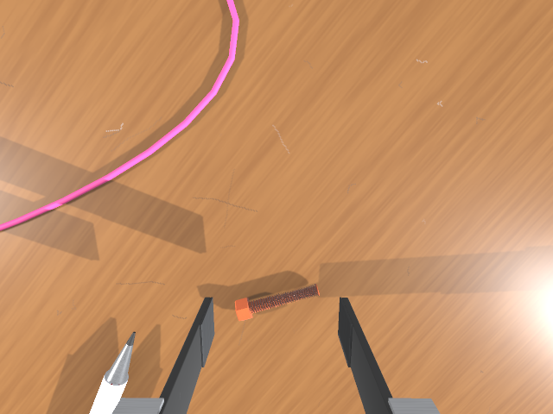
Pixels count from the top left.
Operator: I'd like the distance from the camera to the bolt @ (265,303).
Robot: 19.4 centimeters
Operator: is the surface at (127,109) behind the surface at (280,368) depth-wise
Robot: nope
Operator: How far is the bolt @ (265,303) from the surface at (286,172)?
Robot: 8.1 centimeters
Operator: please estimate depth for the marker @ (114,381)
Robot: 19.4 centimeters
